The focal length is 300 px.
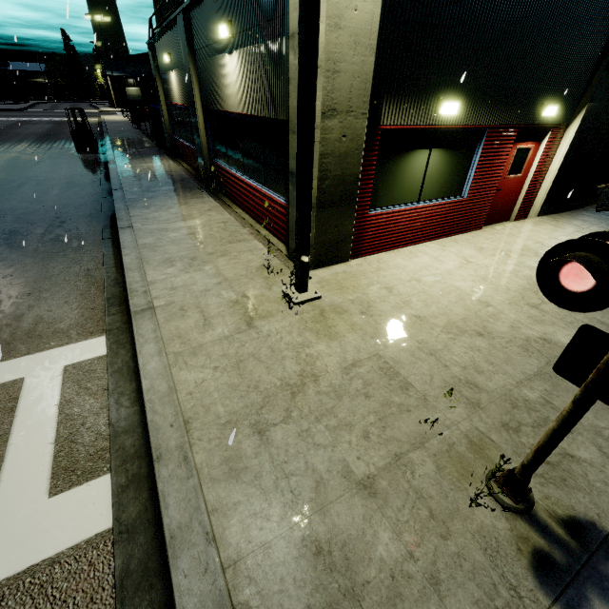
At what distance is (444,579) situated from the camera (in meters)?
2.18

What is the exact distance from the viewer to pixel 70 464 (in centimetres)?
303

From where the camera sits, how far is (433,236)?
7.74m

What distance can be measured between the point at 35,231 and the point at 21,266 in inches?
88.0

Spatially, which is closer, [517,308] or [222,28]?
[517,308]

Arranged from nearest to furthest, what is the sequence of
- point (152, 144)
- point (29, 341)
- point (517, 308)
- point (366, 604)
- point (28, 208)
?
point (366, 604) → point (29, 341) → point (517, 308) → point (28, 208) → point (152, 144)

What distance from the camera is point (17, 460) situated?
10.0 feet

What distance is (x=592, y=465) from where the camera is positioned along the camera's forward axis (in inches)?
115

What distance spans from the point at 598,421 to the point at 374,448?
2.55 metres

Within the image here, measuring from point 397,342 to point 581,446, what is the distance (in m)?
2.14

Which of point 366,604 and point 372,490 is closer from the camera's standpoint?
point 366,604

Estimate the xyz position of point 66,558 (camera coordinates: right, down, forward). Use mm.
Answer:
(-1900, 2022, 2428)

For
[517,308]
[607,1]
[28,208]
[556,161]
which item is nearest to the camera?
[517,308]

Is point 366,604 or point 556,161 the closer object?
point 366,604

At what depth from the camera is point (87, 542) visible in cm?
251

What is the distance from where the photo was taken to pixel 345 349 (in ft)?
13.6

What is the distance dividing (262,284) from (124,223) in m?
4.84

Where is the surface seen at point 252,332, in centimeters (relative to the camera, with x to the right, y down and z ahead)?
(-75, 41, 440)

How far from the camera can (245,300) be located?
5.10 metres

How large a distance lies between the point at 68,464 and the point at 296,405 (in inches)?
91.8

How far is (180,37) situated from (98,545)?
13.2m

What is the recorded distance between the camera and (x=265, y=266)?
5.70 metres

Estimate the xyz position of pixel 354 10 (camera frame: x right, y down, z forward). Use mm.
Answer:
(675, -3965, 4113)
